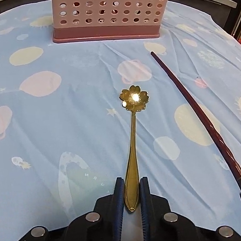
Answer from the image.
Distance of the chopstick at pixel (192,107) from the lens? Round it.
7 inches

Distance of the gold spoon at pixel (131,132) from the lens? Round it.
6 inches

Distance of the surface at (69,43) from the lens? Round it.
10 inches

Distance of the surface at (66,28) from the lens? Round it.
10 inches

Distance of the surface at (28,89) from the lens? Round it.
7 inches

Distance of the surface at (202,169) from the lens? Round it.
6 inches

